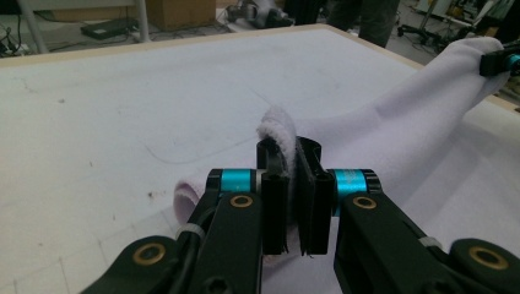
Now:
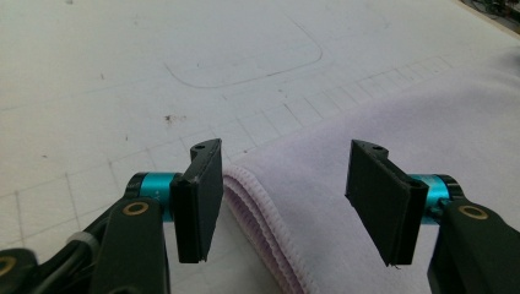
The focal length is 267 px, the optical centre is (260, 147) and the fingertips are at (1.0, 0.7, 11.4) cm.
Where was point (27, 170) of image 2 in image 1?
[24, 260]
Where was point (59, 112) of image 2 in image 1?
[53, 201]
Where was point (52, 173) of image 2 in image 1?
[47, 259]
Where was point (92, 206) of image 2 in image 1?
[84, 285]
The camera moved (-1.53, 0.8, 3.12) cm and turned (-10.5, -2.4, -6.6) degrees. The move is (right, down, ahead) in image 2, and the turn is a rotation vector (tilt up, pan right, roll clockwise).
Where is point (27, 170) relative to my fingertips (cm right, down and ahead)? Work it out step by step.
Same point in image 1: (24, 260)
Lens distortion: small
Corrected for the turn = (24, 260) rotated by (10.5, 2.4, 6.6) degrees = (46, 179)
Shift in x = 46 - 27 = 19 px
Pixels from centre = 46 - 260 = -214 px
Depth = (focal length * move right - pixels from centre * move ahead) / shift = (267 * (-1.53) - (-214) * 3.12) / 19 = (-408.51 - (-667.68)) / 19 = 259.17 / 19 = 13.6 cm
Right of the camera = (x - centre x) * depth / focal length = (27 - 260) * 13.6 / 267 = -11.9 cm
Down from the camera = (y - centre y) * depth / focal length = (170 - 147) * 13.6 / 267 = 1.2 cm
Offset = (right, down, depth) - fingertips = (-11.9, 1.2, 13.6) - (1.0, 0.7, 11.4) = (-12.9, 0.5, 2.2) cm
Is that point where the fingertips would close? no
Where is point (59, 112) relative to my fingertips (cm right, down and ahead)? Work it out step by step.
Same point in image 1: (53, 201)
Lens distortion: small, but there's too little parallax to triangulate reliably
Estimated depth: about 15.4 cm
Right of the camera = (x - centre x) * depth / focal length = (59 - 260) * 15.4 / 267 = -11.6 cm
Down from the camera = (y - centre y) * depth / focal length = (112 - 147) * 15.4 / 267 = -2.0 cm
Offset = (right, down, depth) - fingertips = (-11.6, -2.0, 15.4) - (1.0, 0.7, 11.4) = (-12.6, -2.7, 4.0) cm
Is that point where the fingertips would close? no
